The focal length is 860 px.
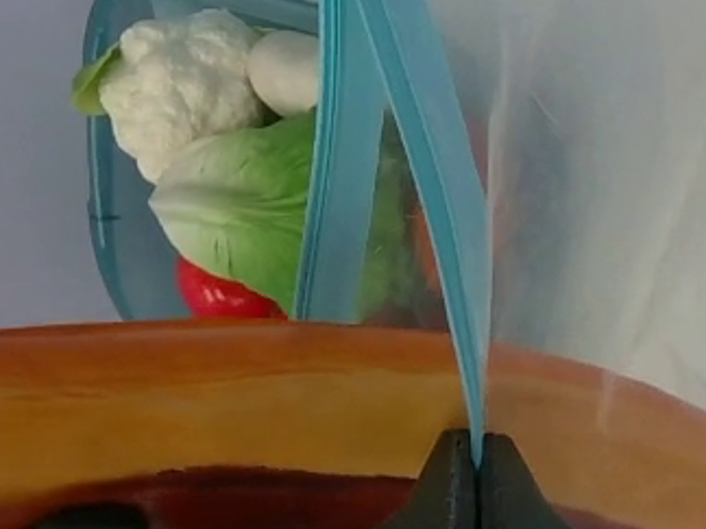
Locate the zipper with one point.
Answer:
[404, 116]

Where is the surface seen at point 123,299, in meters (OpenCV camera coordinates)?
(-0.160, 0.026, 0.634)

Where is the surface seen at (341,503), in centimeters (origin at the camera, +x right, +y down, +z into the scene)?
(-0.2, 3.9, 13.8)

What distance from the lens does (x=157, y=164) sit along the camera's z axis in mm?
559

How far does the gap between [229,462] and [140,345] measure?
24mm

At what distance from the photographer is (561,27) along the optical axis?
0.43 metres

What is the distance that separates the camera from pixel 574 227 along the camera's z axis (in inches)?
16.87

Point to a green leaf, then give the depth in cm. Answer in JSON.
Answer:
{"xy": [251, 203], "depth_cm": 47.4}

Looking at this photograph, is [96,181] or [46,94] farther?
[46,94]

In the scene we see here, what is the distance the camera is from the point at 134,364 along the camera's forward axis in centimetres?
13.8

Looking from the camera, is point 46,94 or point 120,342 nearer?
point 120,342

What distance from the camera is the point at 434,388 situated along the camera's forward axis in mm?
141

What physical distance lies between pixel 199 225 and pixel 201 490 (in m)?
0.37

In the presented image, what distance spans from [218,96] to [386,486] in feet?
1.45

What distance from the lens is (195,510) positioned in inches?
5.28

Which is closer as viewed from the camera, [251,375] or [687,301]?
[251,375]

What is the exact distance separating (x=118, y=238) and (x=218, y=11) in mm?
172

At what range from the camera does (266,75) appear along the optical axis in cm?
51.7

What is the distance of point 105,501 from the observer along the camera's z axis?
0.435ft
